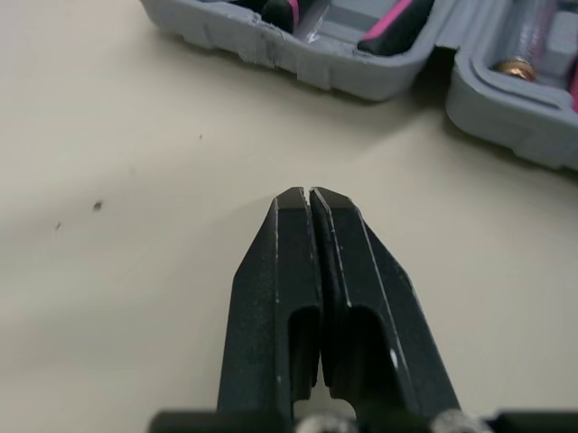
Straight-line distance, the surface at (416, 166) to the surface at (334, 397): 0.079 m.
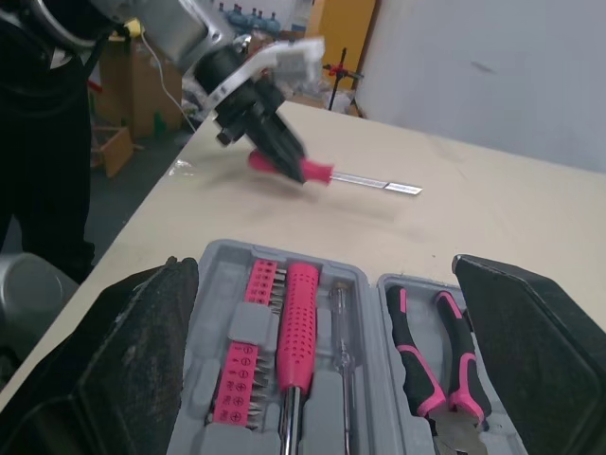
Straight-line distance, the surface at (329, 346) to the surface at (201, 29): 0.272 m.
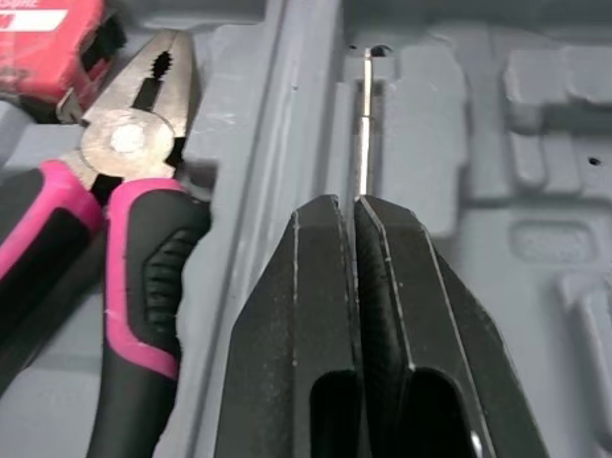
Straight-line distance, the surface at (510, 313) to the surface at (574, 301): 0.013 m.
